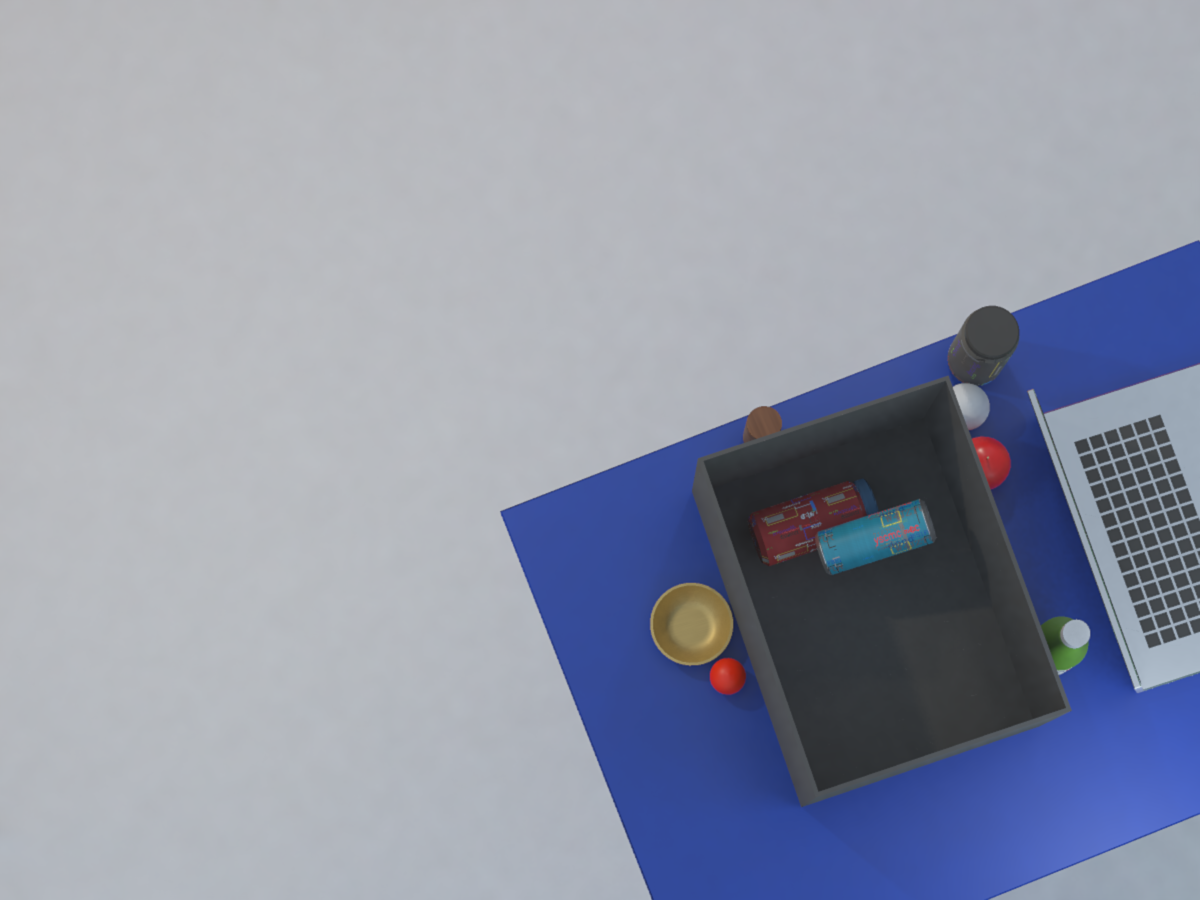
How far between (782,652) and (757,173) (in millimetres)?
1224

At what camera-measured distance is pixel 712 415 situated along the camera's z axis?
404.7 centimetres

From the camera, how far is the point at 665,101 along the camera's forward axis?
13.587ft

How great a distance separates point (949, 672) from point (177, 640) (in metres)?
1.387

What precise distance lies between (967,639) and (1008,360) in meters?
0.347

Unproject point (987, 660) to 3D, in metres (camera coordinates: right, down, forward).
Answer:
(0.462, 0.251, 3.099)

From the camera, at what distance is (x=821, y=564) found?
3121 mm

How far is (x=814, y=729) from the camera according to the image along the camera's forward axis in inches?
121.45

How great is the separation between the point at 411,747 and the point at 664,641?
96.0cm

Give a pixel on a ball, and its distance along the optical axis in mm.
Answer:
(727, 676), 3057 mm

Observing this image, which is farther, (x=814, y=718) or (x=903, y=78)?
(x=903, y=78)

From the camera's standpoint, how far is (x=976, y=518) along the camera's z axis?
3027 mm

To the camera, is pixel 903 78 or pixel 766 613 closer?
pixel 766 613

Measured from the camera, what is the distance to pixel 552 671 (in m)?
3.974

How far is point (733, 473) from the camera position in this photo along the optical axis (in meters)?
3.083

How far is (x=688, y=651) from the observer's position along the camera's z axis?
10.166ft

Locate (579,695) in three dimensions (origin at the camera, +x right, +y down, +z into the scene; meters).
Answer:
(-0.024, 0.293, 3.096)

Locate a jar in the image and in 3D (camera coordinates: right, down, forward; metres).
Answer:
[983,345], at (0.446, -0.121, 3.017)

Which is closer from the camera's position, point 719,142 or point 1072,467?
point 1072,467
